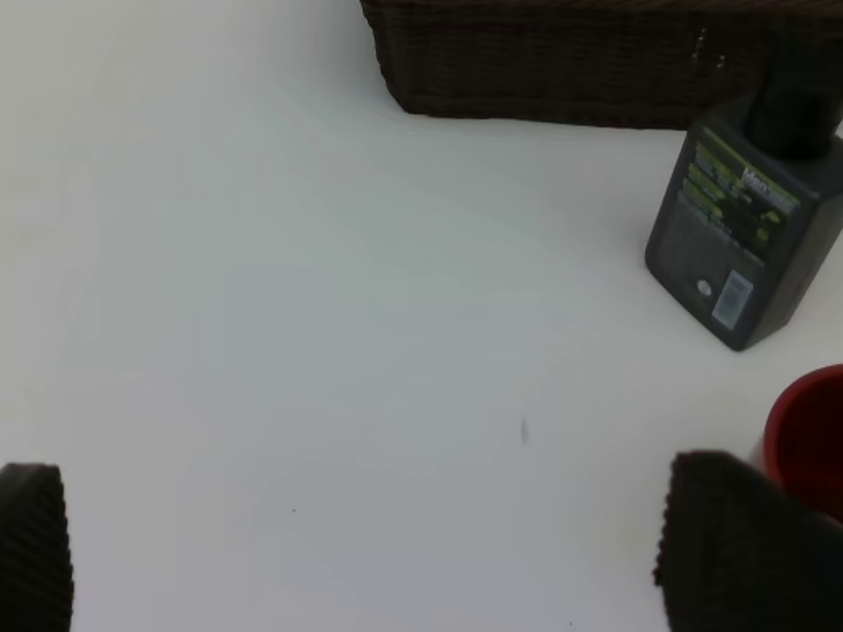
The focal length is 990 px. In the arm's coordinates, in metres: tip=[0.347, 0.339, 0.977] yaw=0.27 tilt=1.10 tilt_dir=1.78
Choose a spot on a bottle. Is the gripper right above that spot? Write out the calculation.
Bottle: pixel (757, 208)
Going straight down, the gripper lands: below the picture
Gap right in the picture ~ 0.176 m
Gap up in the picture ~ 0.199 m
Picture right, in the arm's axes = (cos(yaw), sin(yaw)) = (cos(0.27), sin(0.27)) = (0.964, 0.267)
Picture up, in the arm's axes = (-sin(yaw), cos(yaw)) = (-0.267, 0.964)
Move = gap right * picture right + gap up * picture up = 0.176 * (0.964, 0.267) + 0.199 * (-0.267, 0.964) = (0.117, 0.239) m
Target = tip + move = (0.347, 0.339) + (0.117, 0.239) = (0.464, 0.578) m
Length of the move = sqrt(0.117**2 + 0.239**2) = 0.266 m
Lined up (within 0.02 m)? 0.266 >= 0.02, so no
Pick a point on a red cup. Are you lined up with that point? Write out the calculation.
Red cup: pixel (807, 445)
Going straight down, the gripper lands: below the picture
Gap right in the picture ~ 0.182 m
Gap up in the picture ~ 0.115 m
Picture right, in the arm's axes = (cos(yaw), sin(yaw)) = (cos(0.27), sin(0.27)) = (0.964, 0.267)
Picture up, in the arm's axes = (-sin(yaw), cos(yaw)) = (-0.267, 0.964)
Move = gap right * picture right + gap up * picture up = 0.182 * (0.964, 0.267) + 0.115 * (-0.267, 0.964) = (0.145, 0.159) m
Target = tip + move = (0.347, 0.339) + (0.145, 0.159) = (0.492, 0.498) m
Length of the move = sqrt(0.145**2 + 0.159**2) = 0.215 m
Lined up (within 0.02 m)? 0.215 >= 0.02, so no
